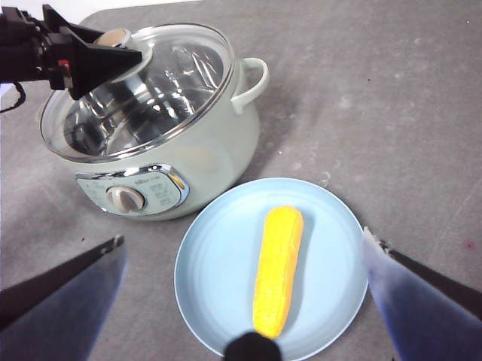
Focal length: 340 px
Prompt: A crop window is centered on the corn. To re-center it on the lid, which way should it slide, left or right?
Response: left

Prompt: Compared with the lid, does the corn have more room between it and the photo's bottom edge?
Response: no

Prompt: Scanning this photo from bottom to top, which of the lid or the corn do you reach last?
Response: the lid

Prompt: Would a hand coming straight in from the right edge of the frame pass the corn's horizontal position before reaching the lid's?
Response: yes

